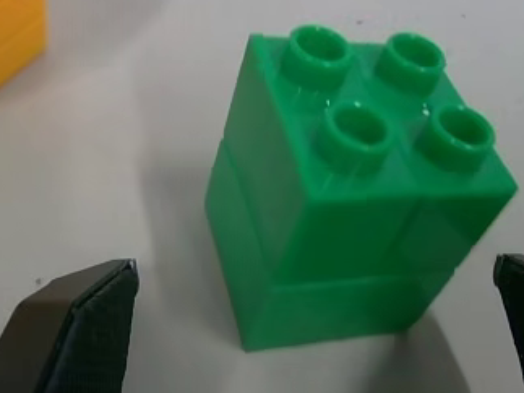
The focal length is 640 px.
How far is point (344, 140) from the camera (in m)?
0.078
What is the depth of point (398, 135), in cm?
8.6
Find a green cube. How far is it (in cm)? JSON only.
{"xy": [351, 190], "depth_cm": 7.8}
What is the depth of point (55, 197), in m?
0.113
